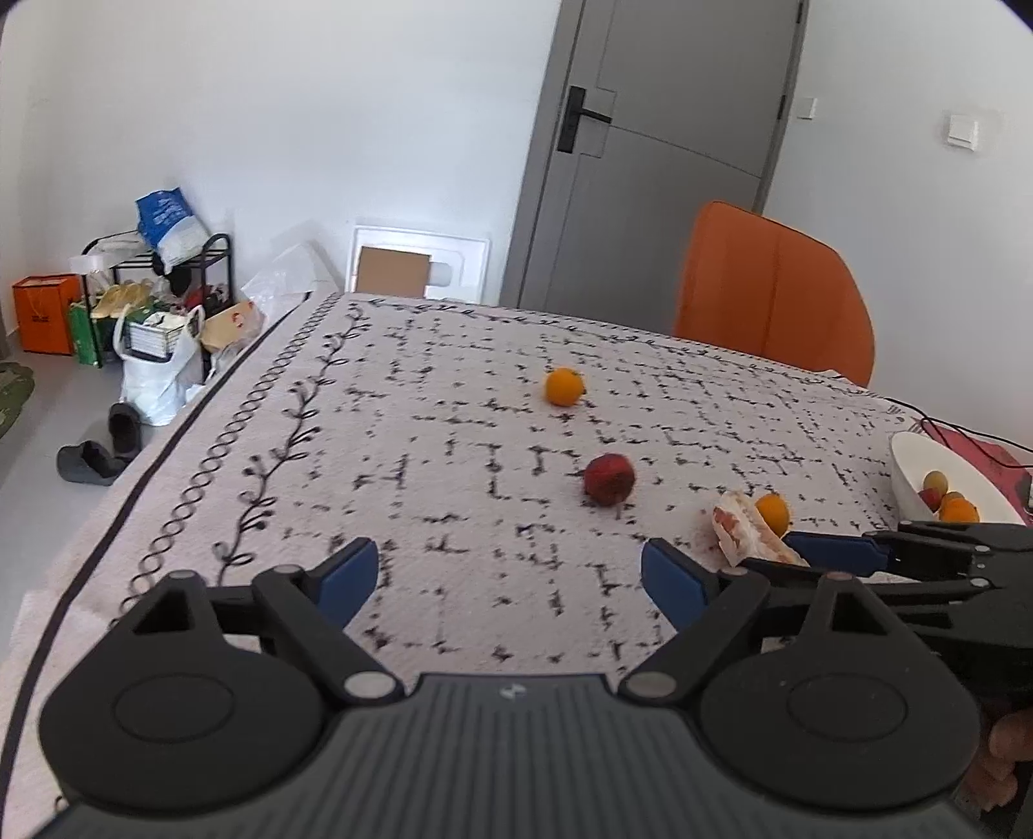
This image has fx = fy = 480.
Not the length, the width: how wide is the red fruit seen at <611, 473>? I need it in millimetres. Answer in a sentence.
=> The width of the red fruit seen at <611, 473> is 26 millimeters.
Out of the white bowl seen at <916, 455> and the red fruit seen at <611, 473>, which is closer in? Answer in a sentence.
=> In this photo, of the white bowl seen at <916, 455> and the red fruit seen at <611, 473>, the one closer to the camera is the red fruit.
